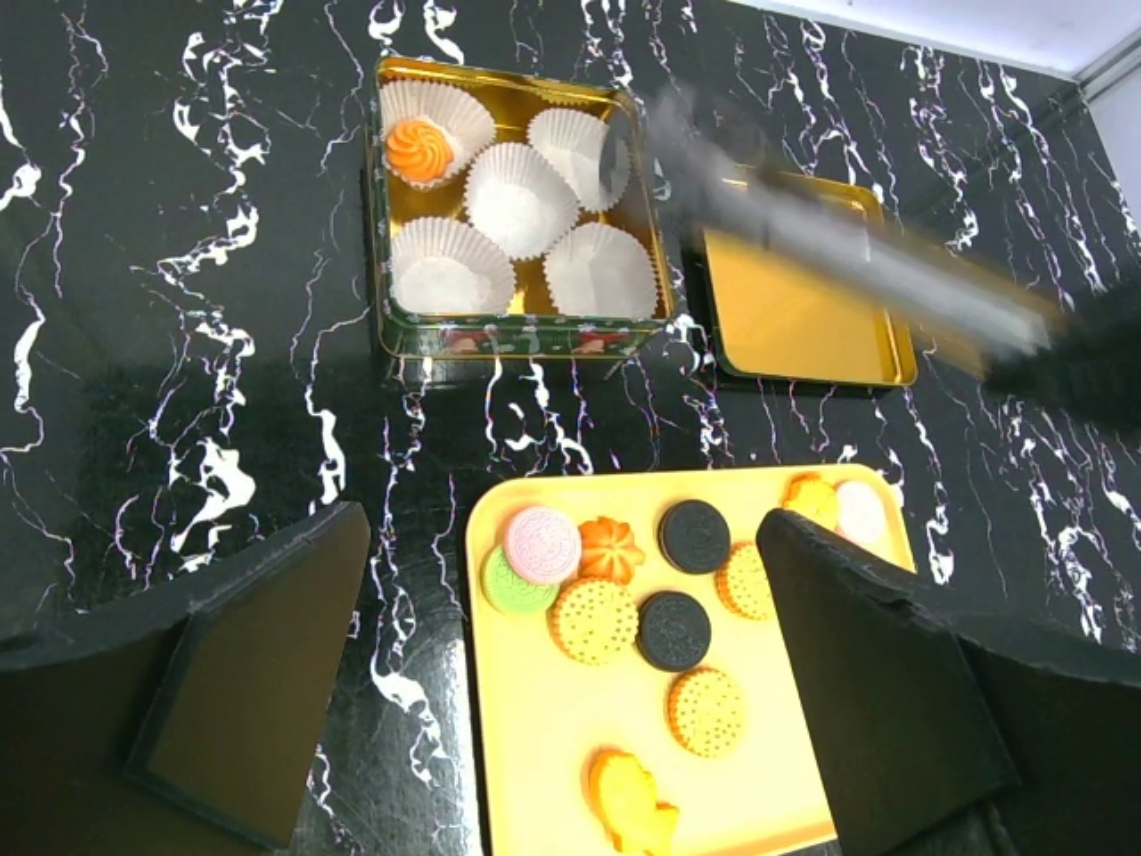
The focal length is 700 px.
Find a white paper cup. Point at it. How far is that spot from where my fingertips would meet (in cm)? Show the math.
Where the fingertips would meet: pixel (564, 525), depth ≈ 14.9 cm
White paper cup: pixel (517, 200), depth ≈ 43.7 cm
Forward = object depth - fingertip depth = 43.7 - 14.9 = 28.8 cm
Right of the fingertips ≈ -3.3 cm
Down from the fingertips ≈ -16.7 cm
Distance = sqrt(forward^2 + right^2 + down^2) = sqrt(28.8^2 + (-3.3)^2 + (-16.7)^2) = 33.5 cm
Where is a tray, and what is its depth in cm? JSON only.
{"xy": [553, 712], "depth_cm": 37.5}
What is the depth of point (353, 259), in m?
0.416
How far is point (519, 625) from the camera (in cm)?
38.2
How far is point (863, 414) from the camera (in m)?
0.518
